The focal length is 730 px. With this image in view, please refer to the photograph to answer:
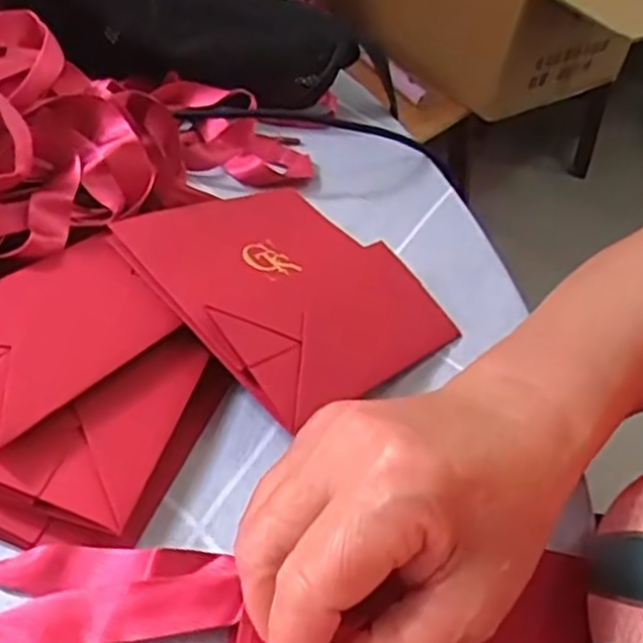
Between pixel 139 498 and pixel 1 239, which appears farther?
pixel 1 239

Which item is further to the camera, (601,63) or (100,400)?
(601,63)

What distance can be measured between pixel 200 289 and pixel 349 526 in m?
0.16

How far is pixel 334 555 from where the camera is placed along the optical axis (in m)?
0.20

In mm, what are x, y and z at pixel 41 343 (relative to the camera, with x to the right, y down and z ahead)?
(-119, 9, 306)

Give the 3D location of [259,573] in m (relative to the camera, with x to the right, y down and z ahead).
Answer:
(-0.018, 0.074, 0.217)

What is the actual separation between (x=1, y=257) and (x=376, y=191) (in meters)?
0.26

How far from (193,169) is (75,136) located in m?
0.12

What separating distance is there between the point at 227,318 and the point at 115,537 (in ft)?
0.34

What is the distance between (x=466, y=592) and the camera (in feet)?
0.71

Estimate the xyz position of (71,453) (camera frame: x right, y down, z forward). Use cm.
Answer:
(-10.0, 5.2, 28.9)

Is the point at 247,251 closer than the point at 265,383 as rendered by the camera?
No

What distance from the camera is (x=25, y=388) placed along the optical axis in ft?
0.95

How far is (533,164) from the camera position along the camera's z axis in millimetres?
2272

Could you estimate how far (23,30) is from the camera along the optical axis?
383mm

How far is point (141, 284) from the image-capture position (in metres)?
0.34

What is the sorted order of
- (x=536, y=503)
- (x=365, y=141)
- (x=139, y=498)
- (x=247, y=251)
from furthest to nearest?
1. (x=365, y=141)
2. (x=247, y=251)
3. (x=139, y=498)
4. (x=536, y=503)

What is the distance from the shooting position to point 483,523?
8.42 inches

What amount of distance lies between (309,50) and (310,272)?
0.23m

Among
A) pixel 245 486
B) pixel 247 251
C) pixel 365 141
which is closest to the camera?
pixel 245 486

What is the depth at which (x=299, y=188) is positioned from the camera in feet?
1.60

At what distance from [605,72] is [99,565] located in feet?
4.79

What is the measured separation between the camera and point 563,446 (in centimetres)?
24.8
